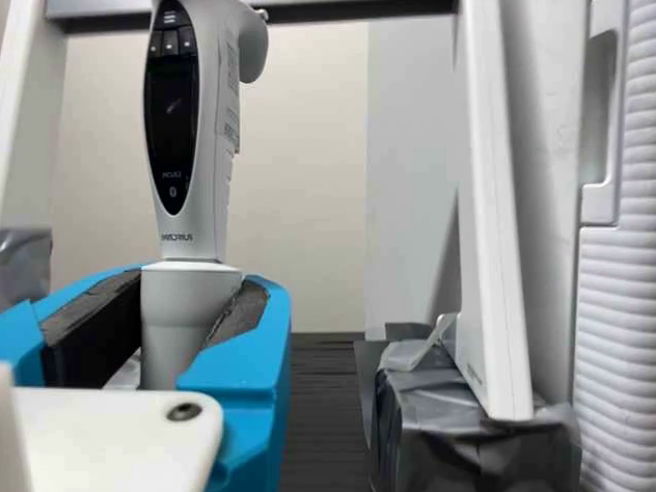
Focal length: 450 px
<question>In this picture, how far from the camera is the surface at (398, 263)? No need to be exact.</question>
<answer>Roughly 47 centimetres</answer>
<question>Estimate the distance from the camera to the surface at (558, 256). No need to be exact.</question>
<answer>Roughly 24 centimetres</answer>
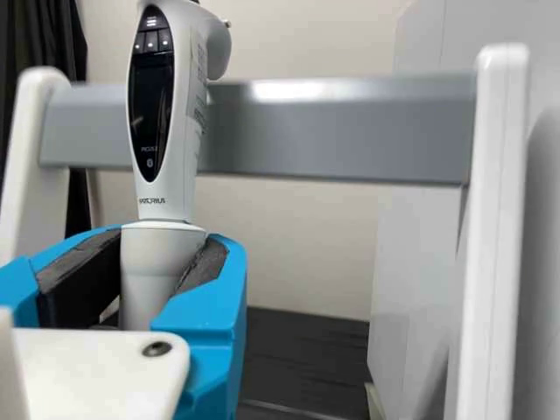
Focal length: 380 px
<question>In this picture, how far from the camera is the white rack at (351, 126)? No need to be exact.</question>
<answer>Roughly 18 centimetres</answer>
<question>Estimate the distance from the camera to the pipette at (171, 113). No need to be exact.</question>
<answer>Roughly 12 centimetres</answer>
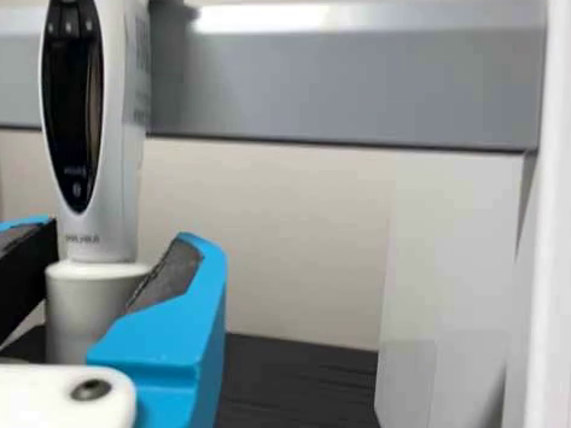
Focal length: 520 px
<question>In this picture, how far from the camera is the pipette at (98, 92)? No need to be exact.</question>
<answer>Roughly 14 centimetres</answer>
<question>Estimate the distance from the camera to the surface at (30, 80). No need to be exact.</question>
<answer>Roughly 21 centimetres</answer>
